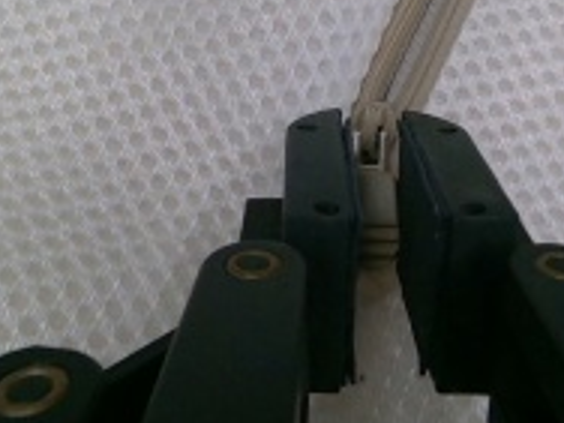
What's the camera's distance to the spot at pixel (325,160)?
8.9 cm
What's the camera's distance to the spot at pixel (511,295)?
7.1 cm
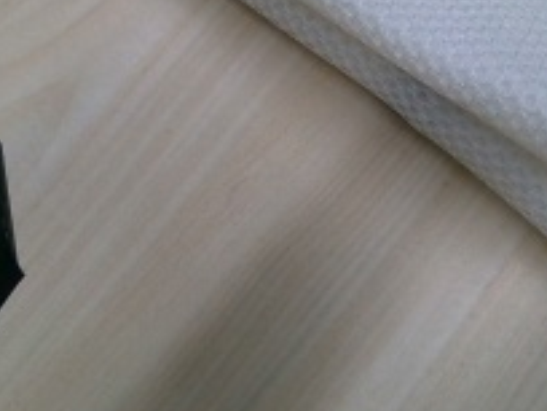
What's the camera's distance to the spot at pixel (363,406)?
16.3 cm
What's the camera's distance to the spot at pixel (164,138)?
17.2 cm
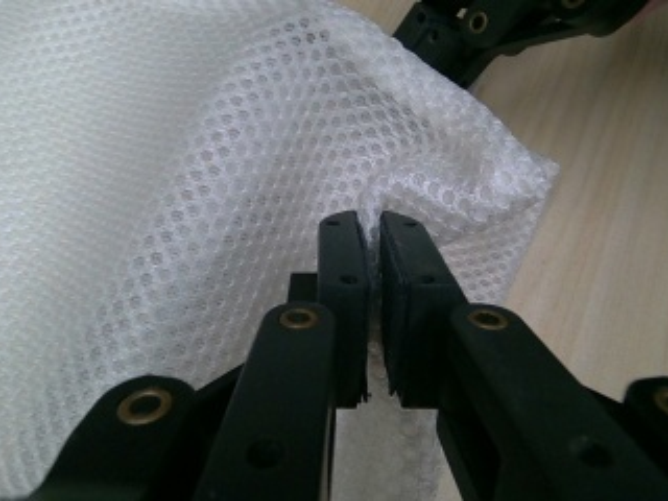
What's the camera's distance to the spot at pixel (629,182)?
16.0 cm
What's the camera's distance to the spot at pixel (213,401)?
6.7 cm
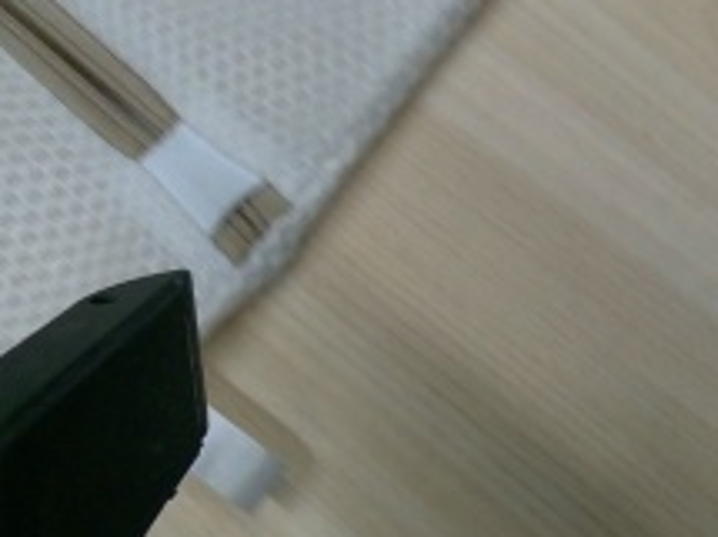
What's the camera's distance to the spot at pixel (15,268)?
15.7 cm
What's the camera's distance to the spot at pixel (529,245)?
14.0 cm
